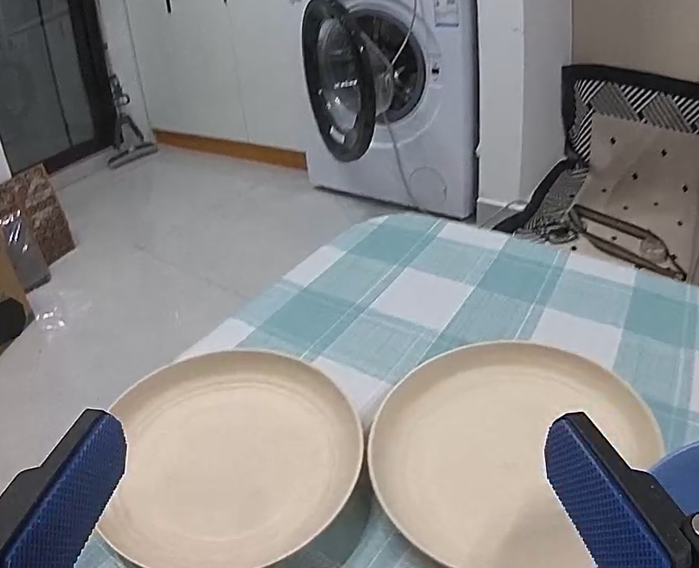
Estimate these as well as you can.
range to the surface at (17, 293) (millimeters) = 1233
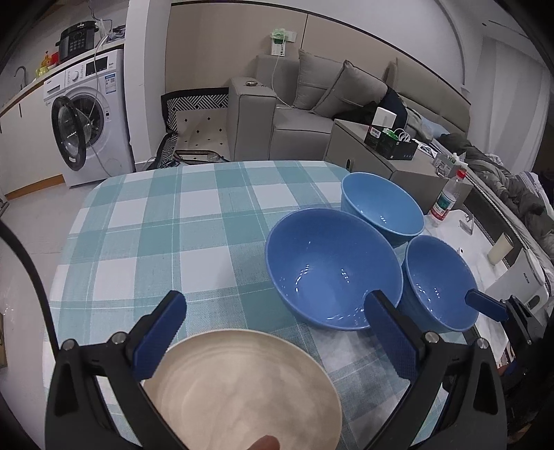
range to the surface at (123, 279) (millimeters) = 250
